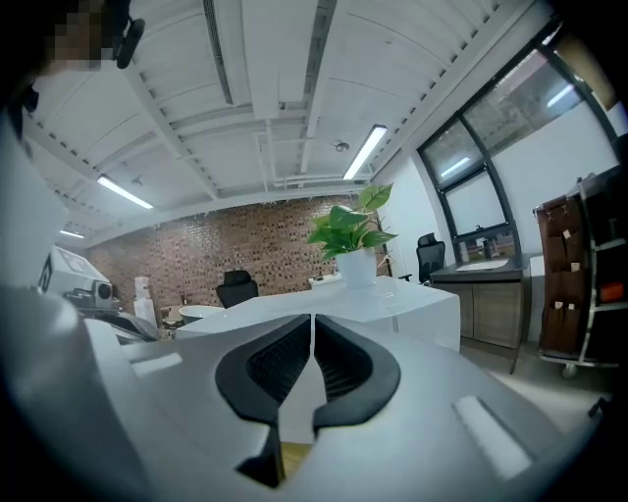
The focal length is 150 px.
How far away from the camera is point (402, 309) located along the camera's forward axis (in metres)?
0.15

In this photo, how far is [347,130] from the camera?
1883mm

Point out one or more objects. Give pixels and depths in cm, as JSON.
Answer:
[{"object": "plant", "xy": [353, 230], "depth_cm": 33.4}, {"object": "table", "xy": [392, 299], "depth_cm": 19.5}]

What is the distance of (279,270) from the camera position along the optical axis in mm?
2687

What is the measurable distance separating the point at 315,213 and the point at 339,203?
0.58 metres

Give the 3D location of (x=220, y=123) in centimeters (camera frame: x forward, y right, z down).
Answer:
(133.6, -117.1, -156.4)

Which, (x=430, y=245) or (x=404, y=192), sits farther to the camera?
(x=404, y=192)

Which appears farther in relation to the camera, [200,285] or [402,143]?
[200,285]

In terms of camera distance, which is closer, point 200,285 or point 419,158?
point 419,158

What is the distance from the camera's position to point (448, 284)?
0.97m

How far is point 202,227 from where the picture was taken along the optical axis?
99.97 inches

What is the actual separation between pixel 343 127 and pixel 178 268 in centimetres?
385.3

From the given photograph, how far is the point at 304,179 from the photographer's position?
2.67 metres

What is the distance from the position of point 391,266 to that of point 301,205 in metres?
2.17

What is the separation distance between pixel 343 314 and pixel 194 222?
3459 mm

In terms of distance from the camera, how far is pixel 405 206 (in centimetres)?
235.6

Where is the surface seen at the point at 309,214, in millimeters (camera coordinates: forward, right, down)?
(2958, -93, -688)

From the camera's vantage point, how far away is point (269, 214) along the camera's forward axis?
2818 millimetres
